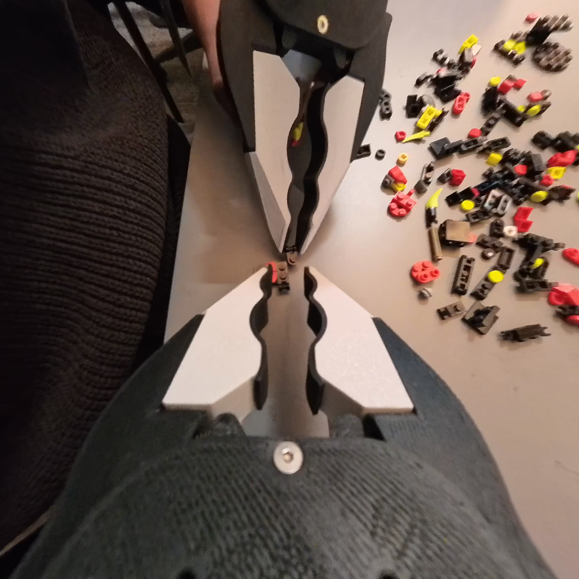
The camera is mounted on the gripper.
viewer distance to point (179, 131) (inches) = 8.9
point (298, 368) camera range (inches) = 6.3
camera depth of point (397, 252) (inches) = 7.1
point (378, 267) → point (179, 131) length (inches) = 8.6
